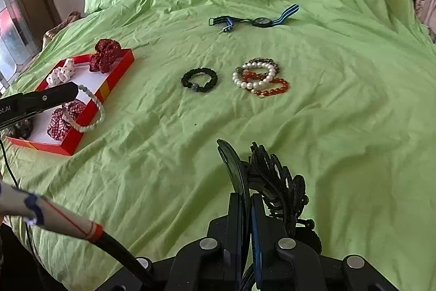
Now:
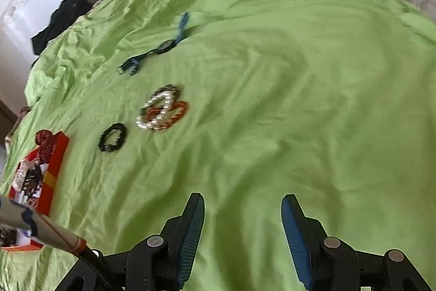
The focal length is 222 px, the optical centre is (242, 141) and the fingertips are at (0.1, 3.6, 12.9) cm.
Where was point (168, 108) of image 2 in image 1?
[268, 79]
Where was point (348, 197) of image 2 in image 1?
[399, 203]
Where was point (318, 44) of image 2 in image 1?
[399, 91]
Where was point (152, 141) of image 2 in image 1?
[248, 101]
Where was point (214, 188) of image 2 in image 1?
[309, 163]
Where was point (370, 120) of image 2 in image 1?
[421, 160]
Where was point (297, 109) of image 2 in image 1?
[378, 130]
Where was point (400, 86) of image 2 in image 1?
out of view
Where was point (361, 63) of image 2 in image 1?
[424, 119]
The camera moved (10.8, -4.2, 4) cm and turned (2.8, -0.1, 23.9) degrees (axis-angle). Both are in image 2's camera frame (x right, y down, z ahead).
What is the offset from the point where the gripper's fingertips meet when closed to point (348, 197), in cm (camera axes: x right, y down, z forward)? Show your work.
In image 1: (399, 203)
Lens distortion: too large to triangulate
Depth ~ 15.2 cm
Right of the camera ~ 8.1 cm
Down from the camera ~ 4.3 cm
From the fingertips = (right, down, depth) - fingertips = (8.1, 4.3, 15.2) - (0.1, 3.6, 12.9) = (8.0, 0.7, 2.3) cm
Between the fingers? no
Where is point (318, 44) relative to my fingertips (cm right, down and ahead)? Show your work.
In image 1: (399, 91)
Lens distortion: too large to triangulate
Depth ~ 26.1 cm
Right of the camera ~ 10.0 cm
Down from the camera ~ -12.7 cm
From the fingertips = (right, down, depth) - fingertips = (10.0, -12.7, 26.1) - (0.1, 3.6, 12.9) = (9.9, -16.3, 13.2) cm
Between the fingers? no
